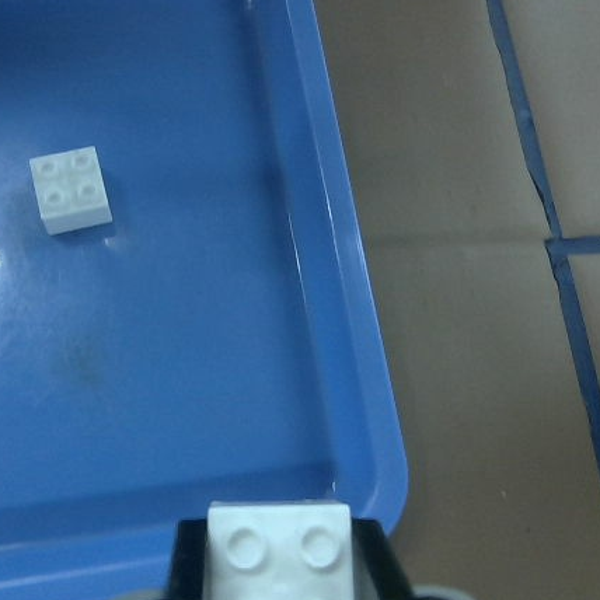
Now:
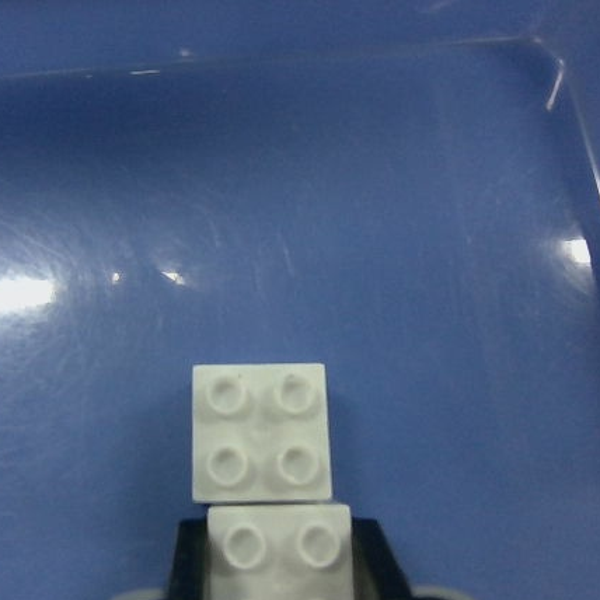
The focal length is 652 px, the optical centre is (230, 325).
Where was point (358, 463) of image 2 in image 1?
[124, 195]
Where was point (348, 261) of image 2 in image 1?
[125, 99]
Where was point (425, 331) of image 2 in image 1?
[164, 133]
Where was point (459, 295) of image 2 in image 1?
[183, 115]
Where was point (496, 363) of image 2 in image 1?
[200, 148]
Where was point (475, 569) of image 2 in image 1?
[181, 242]
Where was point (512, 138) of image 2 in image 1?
[219, 36]
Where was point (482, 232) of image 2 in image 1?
[198, 84]
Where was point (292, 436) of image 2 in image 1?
[80, 167]
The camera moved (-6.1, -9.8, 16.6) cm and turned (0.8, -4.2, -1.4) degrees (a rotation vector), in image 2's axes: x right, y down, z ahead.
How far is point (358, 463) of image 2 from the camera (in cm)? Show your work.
Match in image 1: (124, 195)
Lens distortion: small
With the camera's turn undone = (124, 195) rotated by (-0.8, 4.2, 1.4) degrees = (176, 204)
Parallax in y = 204 − 463 = -259 px
Pixels from centre = 204 − 325 = -121 px
Depth = (focal length × move down − pixels from centre × move ahead) ÷ parallax = (652 × (-9.8) − (-121) × 16.6) ÷ (-259) = (-6389.6 − (-2008.6)) ÷ (-259) = -4381 ÷ (-259) = 16.9 cm
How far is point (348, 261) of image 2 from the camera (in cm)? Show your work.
Match in image 1: (125, 99)
Lens distortion: small
With the camera's turn undone = (125, 99) rotated by (-0.8, 4.2, 1.4) degrees = (179, 109)
Parallax in x = 179 − 348 = -169 px
Pixels from centre = 179 − 230 = -51 px
Depth = (focal length × move right − pixels from centre × move ahead) ÷ parallax = (652 × (-6.1) − (-51) × 16.6) ÷ (-169) = (-3977.2 − (-846.6)) ÷ (-169) = -3130.6 ÷ (-169) = 18.5 cm
